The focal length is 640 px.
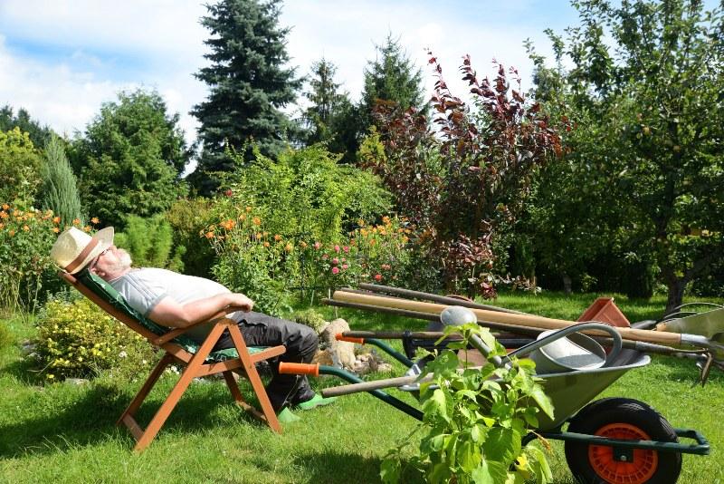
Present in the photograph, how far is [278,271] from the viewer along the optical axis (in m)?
8.38

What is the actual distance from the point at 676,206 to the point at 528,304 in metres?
2.86

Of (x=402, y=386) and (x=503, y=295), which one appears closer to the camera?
(x=402, y=386)

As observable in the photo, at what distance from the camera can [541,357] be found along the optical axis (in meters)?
2.67

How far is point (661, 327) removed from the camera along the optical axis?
9.91 ft

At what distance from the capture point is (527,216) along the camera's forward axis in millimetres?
11312

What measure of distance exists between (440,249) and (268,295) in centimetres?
171

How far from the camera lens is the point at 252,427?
3789mm

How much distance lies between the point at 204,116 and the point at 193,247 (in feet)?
29.2

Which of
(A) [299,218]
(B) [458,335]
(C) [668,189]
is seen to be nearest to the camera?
(B) [458,335]

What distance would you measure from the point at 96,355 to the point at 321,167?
8099mm

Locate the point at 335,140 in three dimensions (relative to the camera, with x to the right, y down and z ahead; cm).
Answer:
(-99, -375, 2381)

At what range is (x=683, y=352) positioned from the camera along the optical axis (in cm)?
256

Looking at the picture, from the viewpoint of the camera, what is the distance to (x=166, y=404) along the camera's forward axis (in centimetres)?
343

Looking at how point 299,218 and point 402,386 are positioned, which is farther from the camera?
point 299,218

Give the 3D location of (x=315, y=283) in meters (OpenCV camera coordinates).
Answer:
(-0.62, 0.55, 8.49)

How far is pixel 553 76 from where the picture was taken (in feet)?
31.1

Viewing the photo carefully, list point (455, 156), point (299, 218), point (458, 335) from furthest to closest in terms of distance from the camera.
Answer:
point (299, 218), point (455, 156), point (458, 335)

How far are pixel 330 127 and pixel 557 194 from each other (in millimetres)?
15827

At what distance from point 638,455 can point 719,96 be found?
576cm

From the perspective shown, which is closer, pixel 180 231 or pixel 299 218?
pixel 299 218

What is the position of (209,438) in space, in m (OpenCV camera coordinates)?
(-0.87, 1.12, 3.66)

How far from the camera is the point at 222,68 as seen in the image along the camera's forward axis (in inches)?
750
